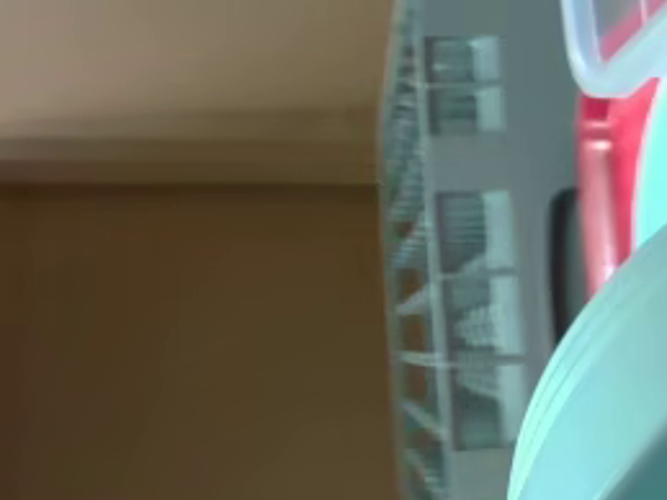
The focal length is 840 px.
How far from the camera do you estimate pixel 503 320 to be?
0.492 metres

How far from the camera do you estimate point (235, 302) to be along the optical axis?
1167 mm

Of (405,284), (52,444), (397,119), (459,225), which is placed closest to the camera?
(459,225)

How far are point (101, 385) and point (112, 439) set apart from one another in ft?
0.237

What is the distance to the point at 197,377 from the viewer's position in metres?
1.149

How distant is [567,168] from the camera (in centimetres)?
49.1

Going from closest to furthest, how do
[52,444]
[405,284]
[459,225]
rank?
[459,225] → [405,284] → [52,444]

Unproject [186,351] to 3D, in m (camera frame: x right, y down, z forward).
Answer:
(-0.186, 0.136, 1.159)

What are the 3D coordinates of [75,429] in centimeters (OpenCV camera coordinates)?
(-32.4, 23.4, 115.4)

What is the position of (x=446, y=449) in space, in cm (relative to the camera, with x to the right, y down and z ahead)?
(6.7, 11.7, 48.3)

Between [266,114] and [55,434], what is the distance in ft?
1.628

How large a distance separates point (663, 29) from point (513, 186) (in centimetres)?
37.3

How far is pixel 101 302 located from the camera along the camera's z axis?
119.0cm

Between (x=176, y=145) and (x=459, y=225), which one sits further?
(x=176, y=145)

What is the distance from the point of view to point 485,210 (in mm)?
496

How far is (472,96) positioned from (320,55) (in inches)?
17.70

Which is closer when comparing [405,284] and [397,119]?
[397,119]

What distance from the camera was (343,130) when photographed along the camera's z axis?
1105mm

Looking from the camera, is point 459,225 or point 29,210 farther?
point 29,210

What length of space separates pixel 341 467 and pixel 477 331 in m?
0.657

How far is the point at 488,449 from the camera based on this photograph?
481 mm

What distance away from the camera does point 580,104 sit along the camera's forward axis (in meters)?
0.451

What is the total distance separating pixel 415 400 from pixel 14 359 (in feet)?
1.892
